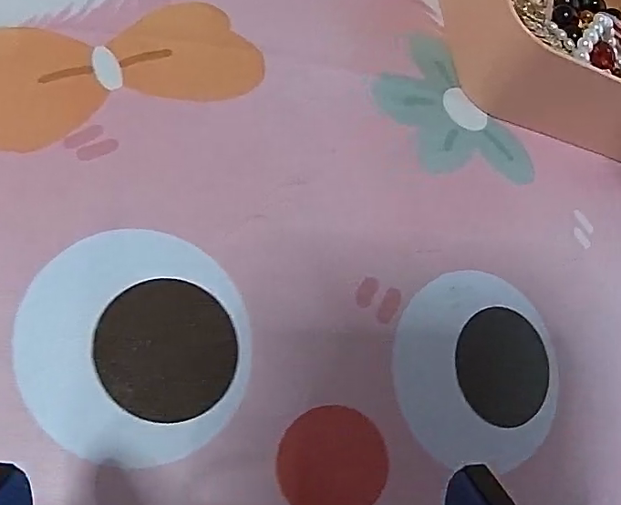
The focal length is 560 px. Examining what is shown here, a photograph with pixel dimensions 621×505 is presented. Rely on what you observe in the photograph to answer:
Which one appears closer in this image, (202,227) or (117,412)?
(117,412)

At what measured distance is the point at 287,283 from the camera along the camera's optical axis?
0.171m

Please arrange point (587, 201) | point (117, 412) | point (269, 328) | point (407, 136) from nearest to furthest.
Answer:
point (117, 412), point (269, 328), point (407, 136), point (587, 201)

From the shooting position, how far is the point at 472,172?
0.693 feet

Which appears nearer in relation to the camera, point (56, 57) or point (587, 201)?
point (56, 57)

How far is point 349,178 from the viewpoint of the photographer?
0.631ft

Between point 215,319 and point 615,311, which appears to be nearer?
point 215,319

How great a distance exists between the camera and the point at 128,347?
0.150m

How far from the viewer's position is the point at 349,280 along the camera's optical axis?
178 millimetres

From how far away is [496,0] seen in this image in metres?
0.198

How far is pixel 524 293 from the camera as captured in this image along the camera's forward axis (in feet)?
0.650

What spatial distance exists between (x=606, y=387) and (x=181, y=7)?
222 millimetres

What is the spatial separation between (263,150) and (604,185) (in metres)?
0.161

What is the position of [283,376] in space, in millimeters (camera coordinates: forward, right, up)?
(160, -8, -36)

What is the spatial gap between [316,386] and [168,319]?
0.156 feet

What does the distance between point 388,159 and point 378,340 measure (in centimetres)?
6.7

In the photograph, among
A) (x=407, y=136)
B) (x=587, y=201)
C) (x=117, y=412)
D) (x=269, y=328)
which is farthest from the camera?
(x=587, y=201)

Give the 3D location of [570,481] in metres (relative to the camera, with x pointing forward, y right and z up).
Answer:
(0.177, 0.098, -0.079)

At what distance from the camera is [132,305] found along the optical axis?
6.09 inches

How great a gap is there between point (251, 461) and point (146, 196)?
86 millimetres

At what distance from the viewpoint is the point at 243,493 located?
5.68 inches

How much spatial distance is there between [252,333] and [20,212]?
0.263 ft

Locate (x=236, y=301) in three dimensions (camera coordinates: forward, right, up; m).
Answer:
(0.164, -0.022, -0.014)
